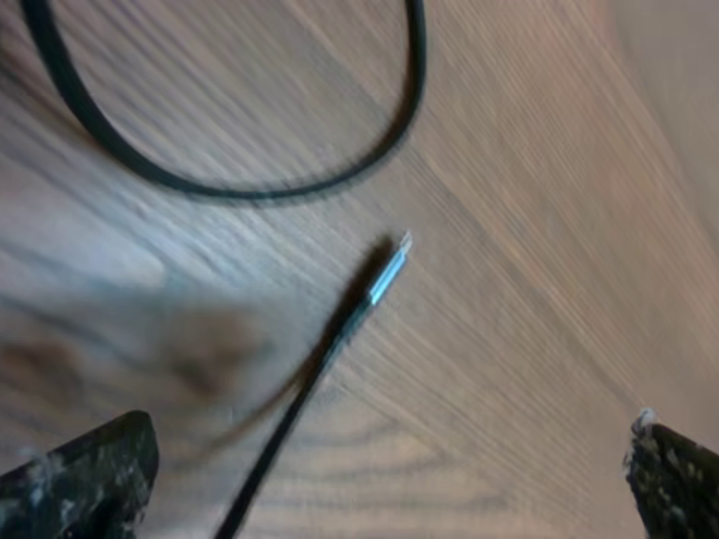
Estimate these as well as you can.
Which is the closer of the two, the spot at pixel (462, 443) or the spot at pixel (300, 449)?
the spot at pixel (300, 449)
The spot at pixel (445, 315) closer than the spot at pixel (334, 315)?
no
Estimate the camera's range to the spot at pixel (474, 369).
21.0 cm
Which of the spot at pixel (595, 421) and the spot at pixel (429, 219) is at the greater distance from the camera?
the spot at pixel (595, 421)
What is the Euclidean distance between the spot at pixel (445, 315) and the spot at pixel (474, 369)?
3.0 cm
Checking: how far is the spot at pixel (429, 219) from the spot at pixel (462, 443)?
9.8 cm
